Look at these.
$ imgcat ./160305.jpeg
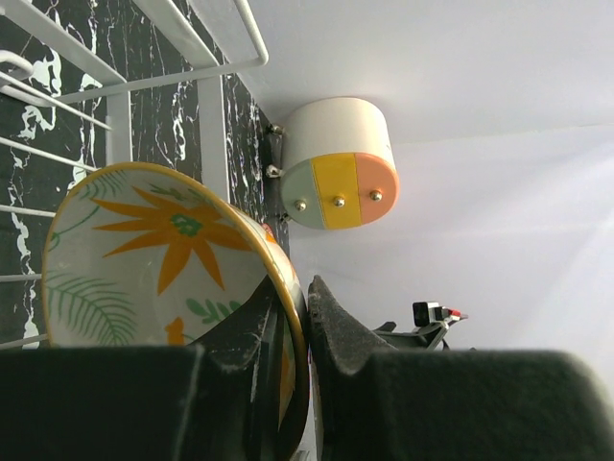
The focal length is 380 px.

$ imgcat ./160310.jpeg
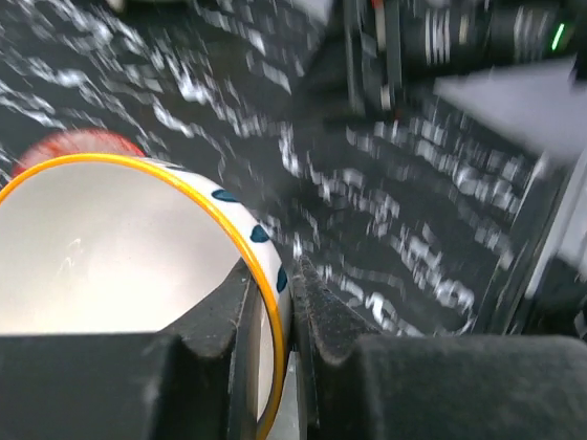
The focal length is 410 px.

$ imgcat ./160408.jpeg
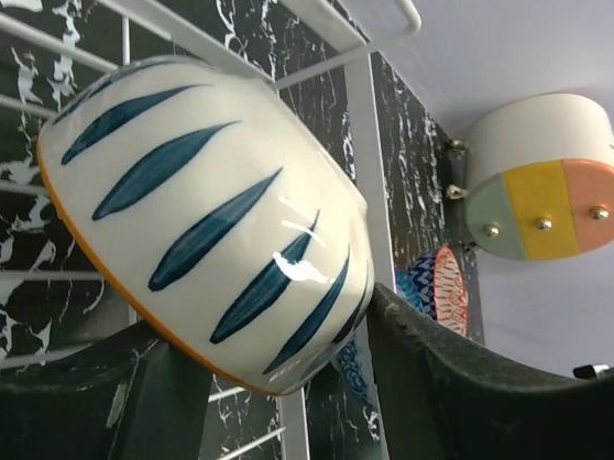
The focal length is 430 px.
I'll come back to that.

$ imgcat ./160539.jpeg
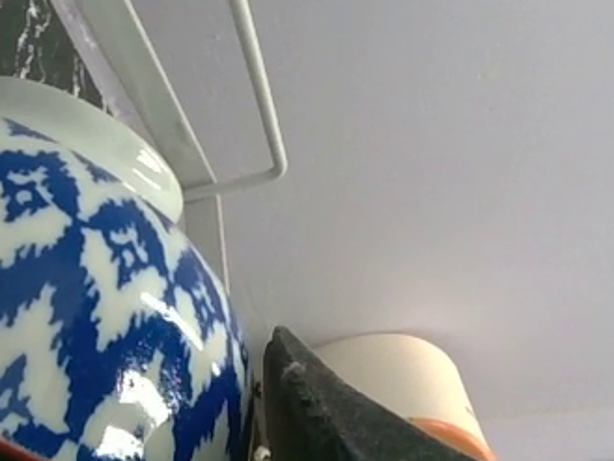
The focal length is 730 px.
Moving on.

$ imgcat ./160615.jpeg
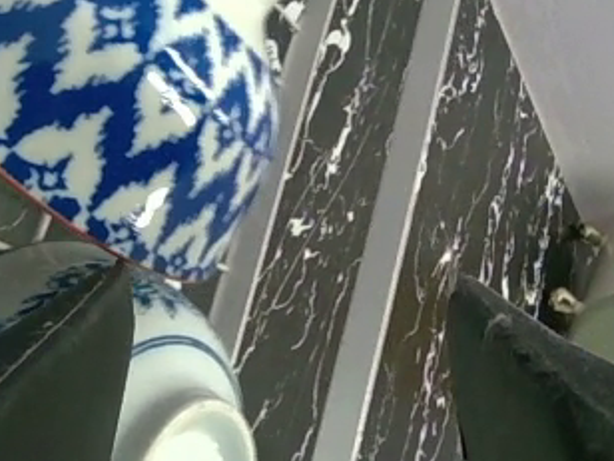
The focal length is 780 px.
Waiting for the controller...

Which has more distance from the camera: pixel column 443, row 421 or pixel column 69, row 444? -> Probably pixel column 443, row 421.
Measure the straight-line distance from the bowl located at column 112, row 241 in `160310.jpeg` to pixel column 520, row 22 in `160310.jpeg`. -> Close to 27.1 cm.
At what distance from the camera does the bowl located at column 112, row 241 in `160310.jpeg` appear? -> I'd estimate 13.3 cm.
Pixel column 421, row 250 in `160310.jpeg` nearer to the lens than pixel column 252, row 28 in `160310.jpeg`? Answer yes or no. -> yes
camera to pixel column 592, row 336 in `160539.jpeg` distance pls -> Its depth is about 94.4 cm.
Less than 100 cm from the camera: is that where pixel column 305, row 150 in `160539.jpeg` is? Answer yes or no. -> yes
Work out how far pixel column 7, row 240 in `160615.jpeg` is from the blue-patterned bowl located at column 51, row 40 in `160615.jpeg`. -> Just about 15.0 cm.
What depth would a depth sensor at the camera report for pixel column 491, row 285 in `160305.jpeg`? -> It's roughly 87.9 cm from the lens.
